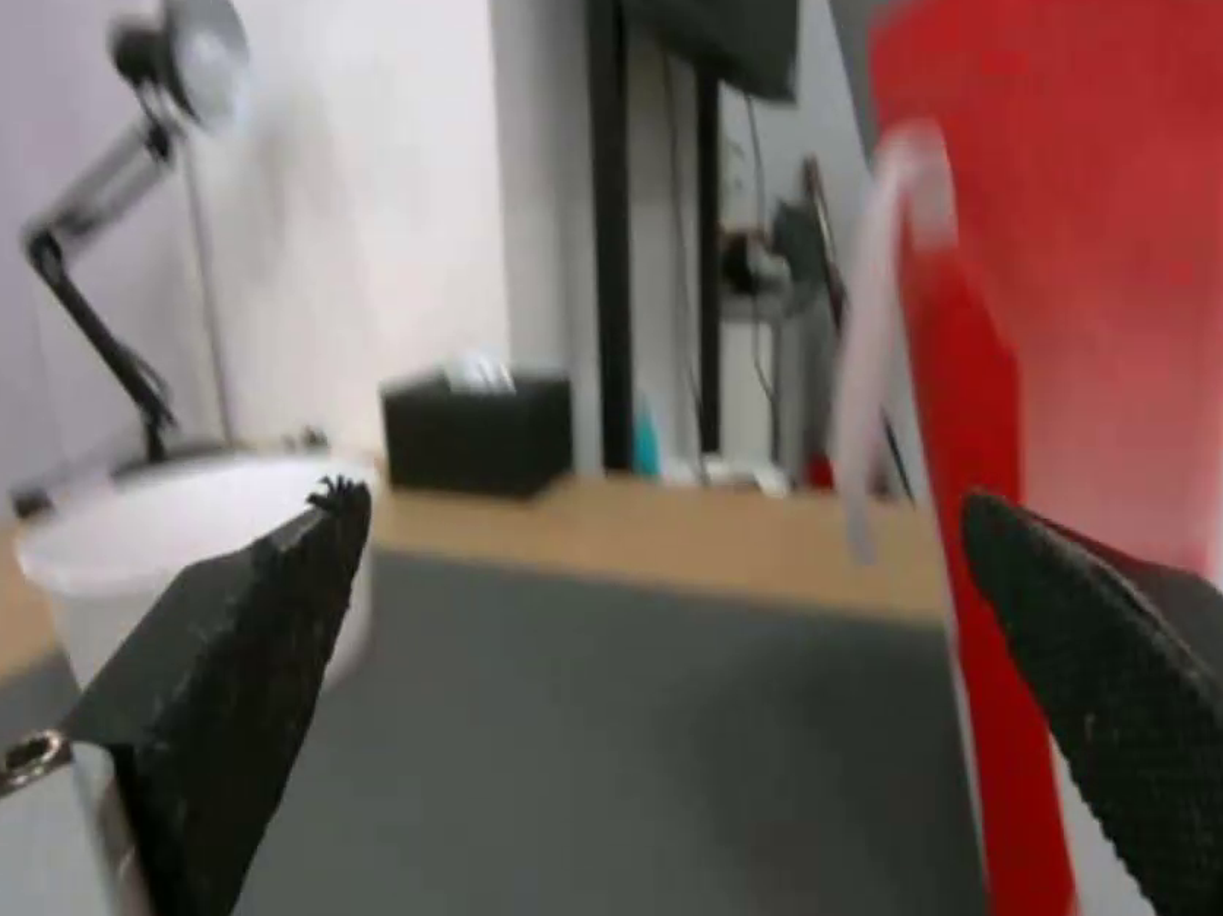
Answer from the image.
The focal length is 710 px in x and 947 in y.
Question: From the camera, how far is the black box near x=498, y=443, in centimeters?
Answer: 82.0

